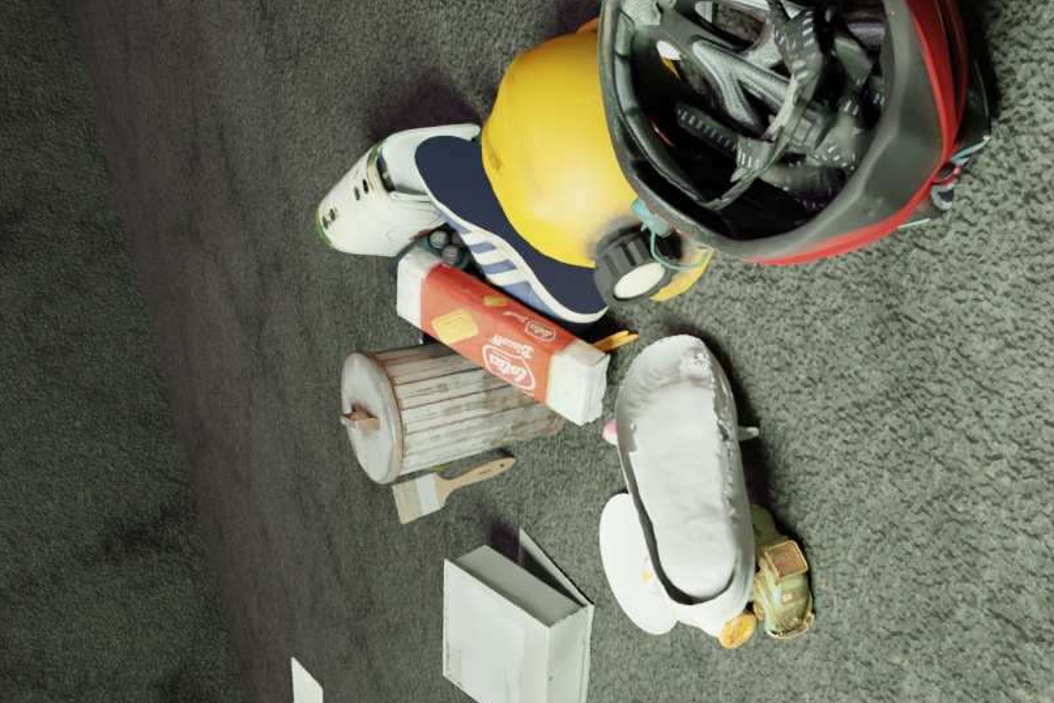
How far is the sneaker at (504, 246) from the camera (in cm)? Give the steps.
Edges: (421, 142), (585, 325)
True span parallel to the image plane ≈ 23.5 cm
Span in the image = √((585 - 421)² + (325 - 142)²) = 246 px
Focal length ≈ 1200 px
Distance from the camera = focal length · true span / span in the image = 1200 · 23.5 / 246 = 114.6 cm
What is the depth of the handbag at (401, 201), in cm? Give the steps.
Edges: (319, 234), (480, 128)
True span parallel to the image plane ≈ 20.8 cm
Span in the image = √((480 - 319)² + (234 - 128)²) = 193 px
Distance from the camera = focal length · true span / span in the image = 1200 · 20.8 / 193 = 129.3 cm
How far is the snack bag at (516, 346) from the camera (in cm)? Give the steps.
Edges: (396, 273), (605, 396)
True span parallel to the image plane ≈ 22.3 cm
Span in the image = √((605 - 396)² + (396 - 273)²) = 243 px
Distance from the camera = focal length · true span / span in the image = 1200 · 22.3 / 243 = 110.1 cm
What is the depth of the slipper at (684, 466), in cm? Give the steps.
Edges: (652, 343), (717, 631)
True span parallel to the image plane ≈ 23.1 cm
Span in the image = √((717 - 652)² + (631 - 343)²) = 295 px
Distance from the camera = focal length · true span / span in the image = 1200 · 23.1 / 295 = 94.0 cm
